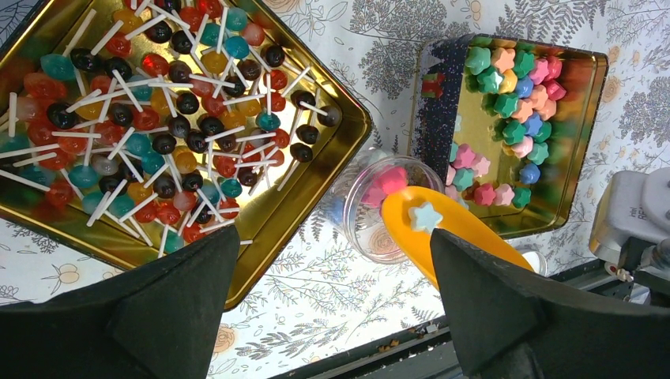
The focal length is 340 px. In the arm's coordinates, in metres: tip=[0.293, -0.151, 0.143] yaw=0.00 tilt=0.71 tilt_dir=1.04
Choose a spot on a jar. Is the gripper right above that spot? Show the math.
Jar: pixel (356, 193)
Going straight down, the gripper lands at: (268, 177)
Gap right in the picture: about 0.062 m
Gap up in the picture: about -0.013 m
Picture right, in the arm's axes = (cos(yaw), sin(yaw)) = (cos(0.00), sin(0.00)) = (1.000, 0.000)
Picture up, in the arm's axes = (-sin(yaw), cos(yaw)) = (0.000, 1.000)
Move = gap right * picture right + gap up * picture up = 0.062 * (1.000, 0.000) + (-0.013) * (0.000, 1.000) = (0.062, -0.013) m
New position = tip + move = (0.293, -0.151) + (0.062, -0.013) = (0.355, -0.164) m
Length of the move = sqrt(0.062^2 + (-0.013)^2) = 0.063 m
Lined up (within 0.02 m)? 0.063 >= 0.02, so no
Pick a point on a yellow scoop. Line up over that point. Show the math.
Yellow scoop: pixel (461, 223)
Going straight down, the gripper lands at: (268, 177)
Gap right in the picture: about 0.116 m
Gap up in the picture: about -0.026 m
Picture right, in the arm's axes = (cos(yaw), sin(yaw)) = (cos(0.00), sin(0.00)) = (1.000, 0.000)
Picture up, in the arm's axes = (-sin(yaw), cos(yaw)) = (0.000, 1.000)
Move = gap right * picture right + gap up * picture up = 0.116 * (1.000, 0.000) + (-0.026) * (0.000, 1.000) = (0.116, -0.026) m
New position = tip + move = (0.293, -0.151) + (0.116, -0.026) = (0.409, -0.177) m
Length of the move = sqrt(0.116^2 + (-0.026)^2) = 0.119 m
Lined up already (within 0.02 m)? 0.119 >= 0.02, so no
